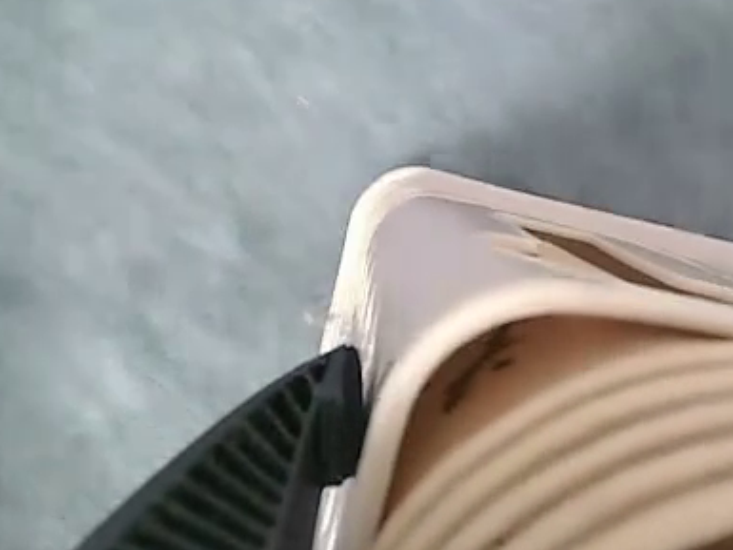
Q: Measure the straight-line distance from point (80, 265) to point (147, 77). I need it in centimetres.
A: 6.0
Q: Judge whether point (147, 77) lies more than 40 cm away from the camera.
A: No
Q: Measure point (343, 225) to point (278, 71), straight line. I need it in centimetres.
A: 4.9
Q: Range to point (278, 71), in centimetres?
A: 25.5
Q: how far apart point (59, 290) and point (67, 335)
I need it in centimetres.
A: 1.4
Q: Please report the distance between the lens and point (343, 225). I need it in centimetres.
A: 26.0
